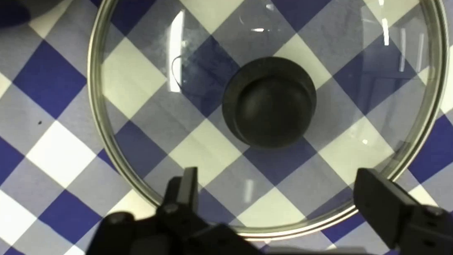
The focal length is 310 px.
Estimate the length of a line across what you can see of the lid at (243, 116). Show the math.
Actual size: about 25.1 cm
Edges: (94, 116), (435, 116)
Size in pixels = 435 - 94 = 341 px
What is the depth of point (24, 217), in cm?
27.4
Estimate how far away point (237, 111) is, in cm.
19.5
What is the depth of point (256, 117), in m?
0.191
